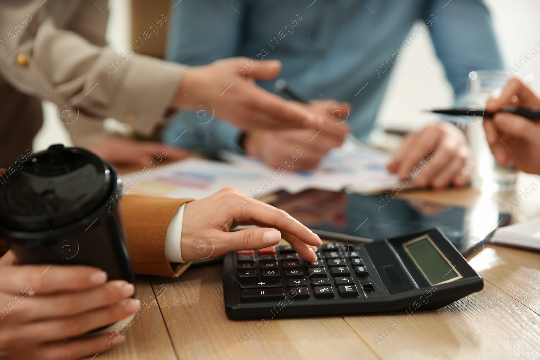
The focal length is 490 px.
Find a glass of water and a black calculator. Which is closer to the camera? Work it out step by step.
Glass of water: at (478, 134), depth ≈ 65.6 cm
Black calculator: at (348, 278), depth ≈ 35.6 cm
Comparison: 35.6 < 65.6
Closer: black calculator
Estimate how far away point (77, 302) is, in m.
0.291
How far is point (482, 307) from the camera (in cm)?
34.8
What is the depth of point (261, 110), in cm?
60.8
